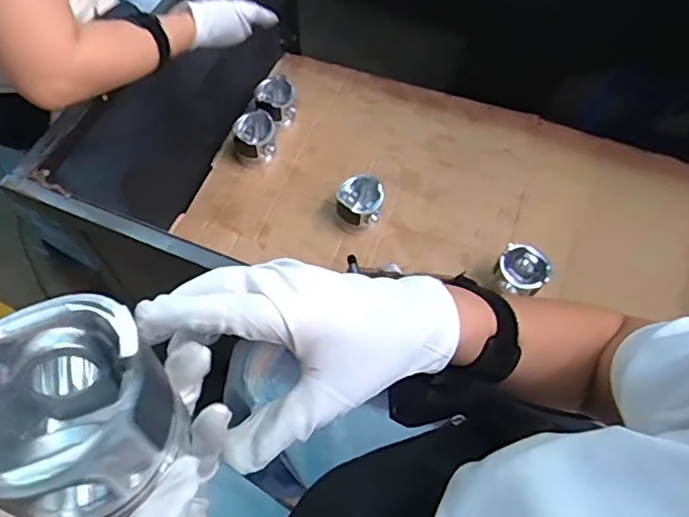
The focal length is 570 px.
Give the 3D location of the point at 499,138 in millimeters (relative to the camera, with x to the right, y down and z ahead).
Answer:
(297, -232, 1106)

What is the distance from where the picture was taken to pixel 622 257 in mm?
1109

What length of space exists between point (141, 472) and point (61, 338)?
0.217 feet

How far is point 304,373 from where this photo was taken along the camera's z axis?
0.300 m

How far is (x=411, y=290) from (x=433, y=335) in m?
0.032

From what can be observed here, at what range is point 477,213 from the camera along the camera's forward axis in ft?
3.490

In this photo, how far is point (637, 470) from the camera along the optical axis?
0.262 m

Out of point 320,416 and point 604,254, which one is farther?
point 604,254

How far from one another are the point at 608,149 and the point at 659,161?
10.5 centimetres

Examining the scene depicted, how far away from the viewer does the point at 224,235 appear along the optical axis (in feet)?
3.366

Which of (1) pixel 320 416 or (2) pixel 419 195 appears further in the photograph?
(2) pixel 419 195

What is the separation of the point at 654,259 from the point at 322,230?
2.066 feet

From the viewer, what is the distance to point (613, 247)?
3.620 ft

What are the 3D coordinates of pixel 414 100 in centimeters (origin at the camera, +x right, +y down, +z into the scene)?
(14.4, -32.9, 117.3)

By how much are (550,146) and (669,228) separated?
265 mm

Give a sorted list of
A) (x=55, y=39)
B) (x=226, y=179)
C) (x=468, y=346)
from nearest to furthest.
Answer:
(x=468, y=346) < (x=55, y=39) < (x=226, y=179)

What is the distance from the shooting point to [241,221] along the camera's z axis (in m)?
1.049

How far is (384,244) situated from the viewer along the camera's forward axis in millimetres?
1041

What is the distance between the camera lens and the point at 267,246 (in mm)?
1009

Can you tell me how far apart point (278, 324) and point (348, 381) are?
0.165ft

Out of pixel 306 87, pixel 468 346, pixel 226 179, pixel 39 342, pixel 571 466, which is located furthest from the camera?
pixel 306 87

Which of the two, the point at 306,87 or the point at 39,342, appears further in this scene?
the point at 306,87

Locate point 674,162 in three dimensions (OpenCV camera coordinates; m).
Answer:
(0.613, -0.180, 1.091)
